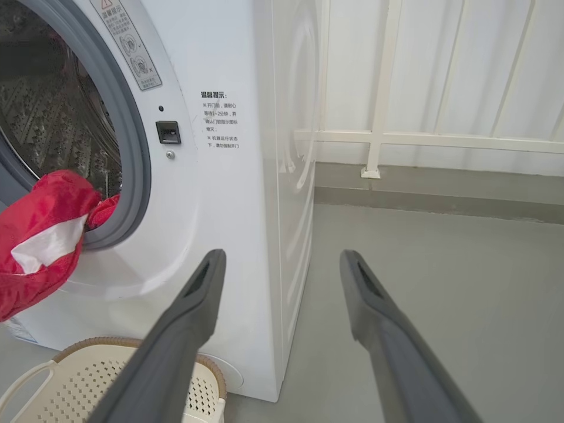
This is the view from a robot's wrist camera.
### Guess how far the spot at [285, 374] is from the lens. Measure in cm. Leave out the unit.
53.0

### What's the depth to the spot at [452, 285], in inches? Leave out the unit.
29.8

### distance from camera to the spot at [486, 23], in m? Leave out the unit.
1.016

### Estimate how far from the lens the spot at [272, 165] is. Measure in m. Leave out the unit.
0.298

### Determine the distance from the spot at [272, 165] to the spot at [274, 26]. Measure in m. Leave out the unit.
0.118

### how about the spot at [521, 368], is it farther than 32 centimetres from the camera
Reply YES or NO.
YES

